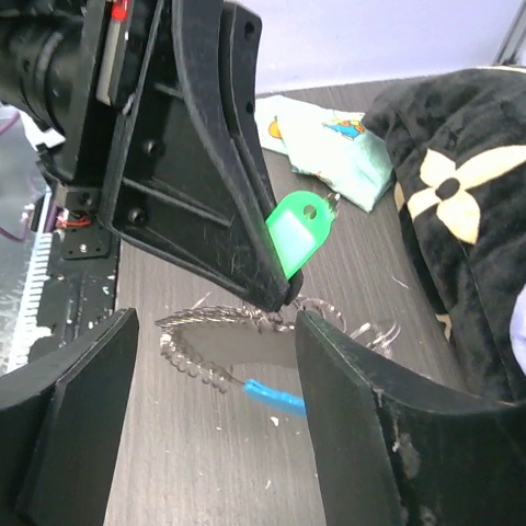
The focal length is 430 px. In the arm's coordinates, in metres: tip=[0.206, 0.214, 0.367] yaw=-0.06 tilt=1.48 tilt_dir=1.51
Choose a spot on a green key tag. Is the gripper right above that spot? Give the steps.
Green key tag: pixel (299, 221)
Going straight down, the gripper lands at: (233, 483)
Offset right in the image ~ 0.031 m
Offset up in the image ~ 0.031 m
Image right, in the arm's axes = (cos(yaw), sin(yaw)) = (cos(-0.06), sin(-0.06)) = (0.998, -0.060)
Image up, in the arm's axes = (-sin(yaw), cos(yaw)) = (0.060, 0.998)
Move = offset right * image right + offset up * image up = 0.031 * (0.998, -0.060) + 0.031 * (0.060, 0.998) = (0.033, 0.029) m
New position = tip + move = (0.206, 0.214) + (0.033, 0.029) = (0.239, 0.243) m
Distance to move = sqrt(0.033**2 + 0.029**2) = 0.044 m
Lined up (within 0.02 m)? 0.044 >= 0.02, so no
